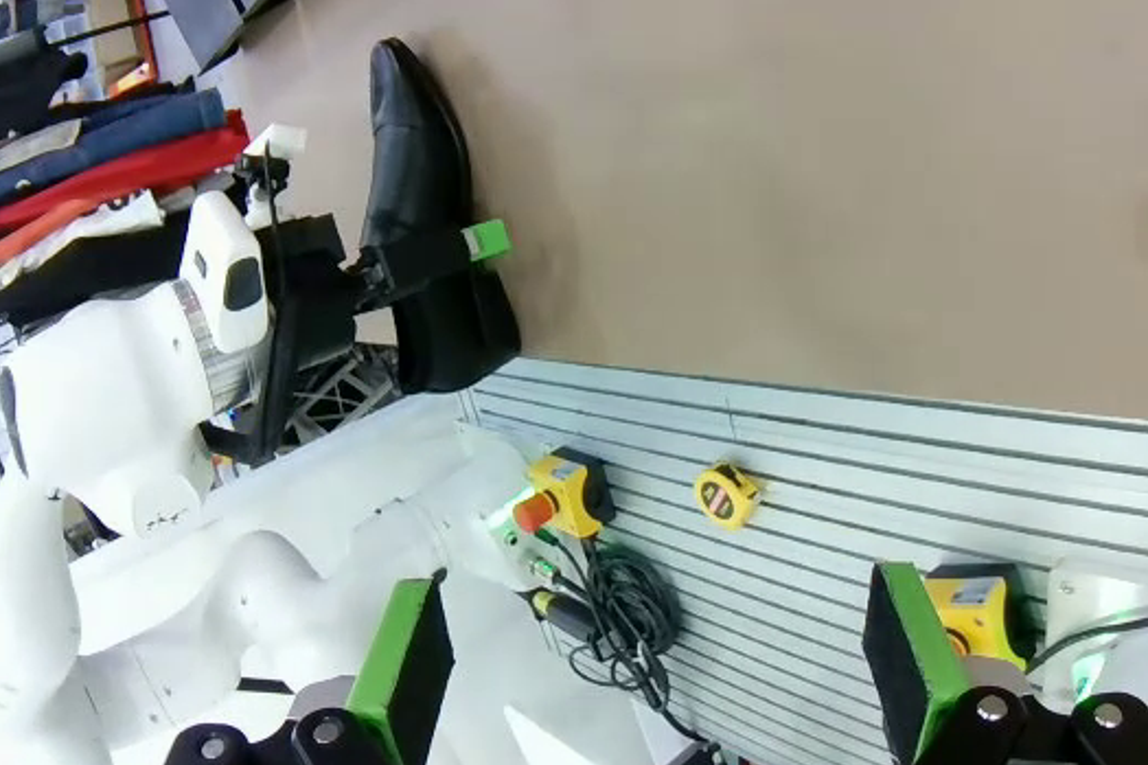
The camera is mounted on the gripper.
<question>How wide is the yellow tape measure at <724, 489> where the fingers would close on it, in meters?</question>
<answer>Roughly 0.057 m</answer>
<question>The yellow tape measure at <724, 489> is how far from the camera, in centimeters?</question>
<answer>Roughly 70.7 cm</answer>
